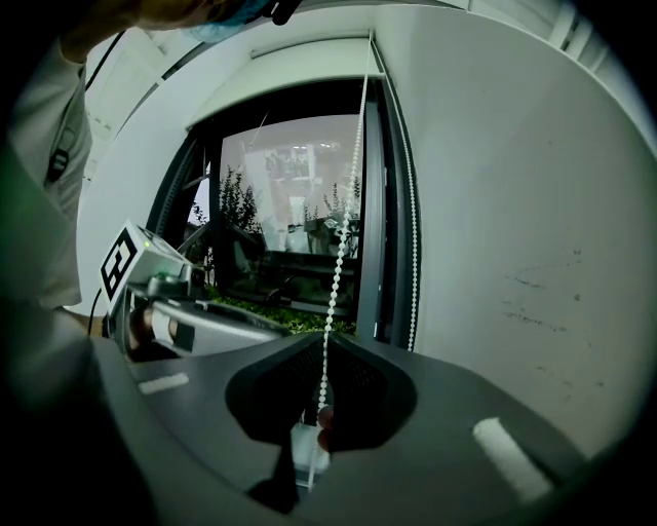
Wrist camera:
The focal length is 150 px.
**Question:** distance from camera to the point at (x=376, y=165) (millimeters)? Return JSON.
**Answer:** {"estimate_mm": 275}

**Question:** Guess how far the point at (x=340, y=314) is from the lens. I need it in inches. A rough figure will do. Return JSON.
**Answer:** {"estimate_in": 23}

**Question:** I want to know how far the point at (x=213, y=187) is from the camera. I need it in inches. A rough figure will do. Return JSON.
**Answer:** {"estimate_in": 20}

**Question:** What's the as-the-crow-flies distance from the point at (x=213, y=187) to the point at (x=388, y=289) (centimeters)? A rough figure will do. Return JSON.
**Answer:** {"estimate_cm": 73}

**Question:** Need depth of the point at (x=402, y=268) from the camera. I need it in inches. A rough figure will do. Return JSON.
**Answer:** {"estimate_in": 8}

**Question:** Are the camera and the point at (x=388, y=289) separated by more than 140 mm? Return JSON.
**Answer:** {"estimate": true}

